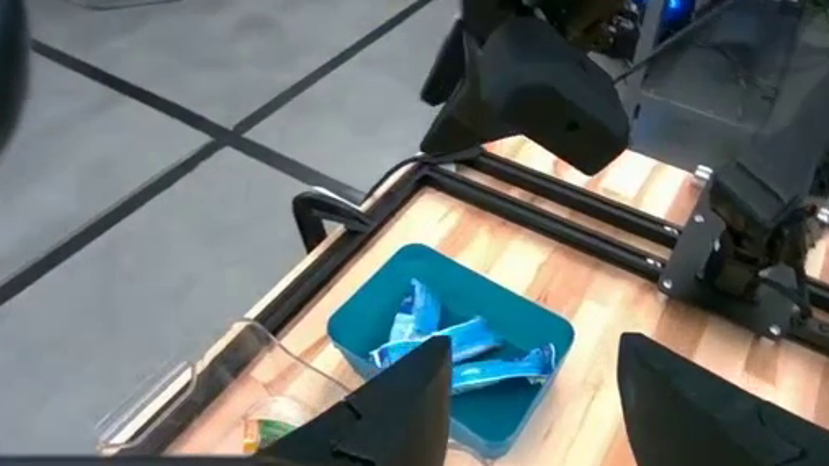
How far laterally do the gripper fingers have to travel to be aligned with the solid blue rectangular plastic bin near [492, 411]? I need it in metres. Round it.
0.01 m to the left
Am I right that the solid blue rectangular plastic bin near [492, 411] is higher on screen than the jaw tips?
no
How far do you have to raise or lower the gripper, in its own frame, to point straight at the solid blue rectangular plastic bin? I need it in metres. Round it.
0.22 m down
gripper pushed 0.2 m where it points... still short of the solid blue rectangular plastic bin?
yes
